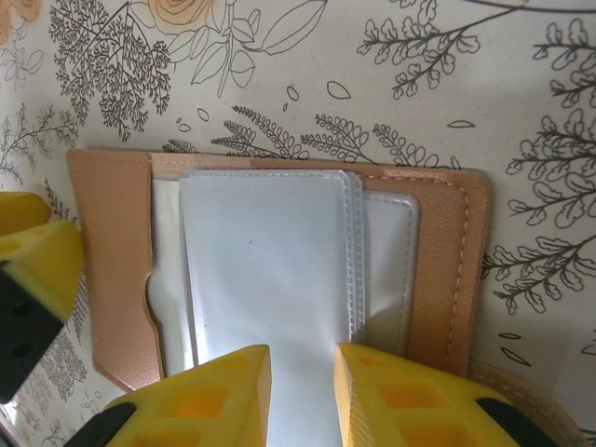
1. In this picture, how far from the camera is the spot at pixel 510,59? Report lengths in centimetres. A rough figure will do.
7 centimetres
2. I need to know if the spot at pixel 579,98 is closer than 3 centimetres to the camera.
no
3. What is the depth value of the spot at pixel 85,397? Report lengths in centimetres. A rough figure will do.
21 centimetres
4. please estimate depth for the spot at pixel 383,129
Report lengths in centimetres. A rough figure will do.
8 centimetres
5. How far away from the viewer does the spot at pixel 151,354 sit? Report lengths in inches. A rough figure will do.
6 inches
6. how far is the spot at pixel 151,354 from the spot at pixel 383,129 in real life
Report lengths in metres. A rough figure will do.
0.13 metres
